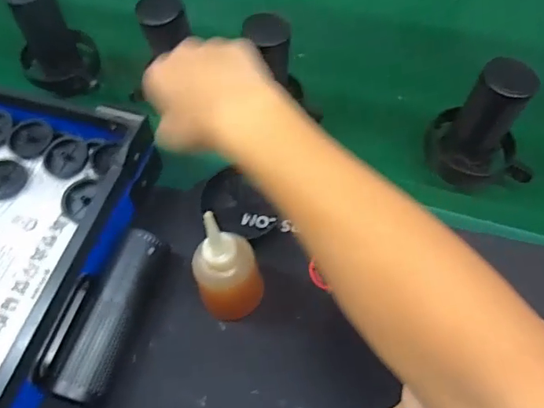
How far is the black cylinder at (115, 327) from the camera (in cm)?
48.0
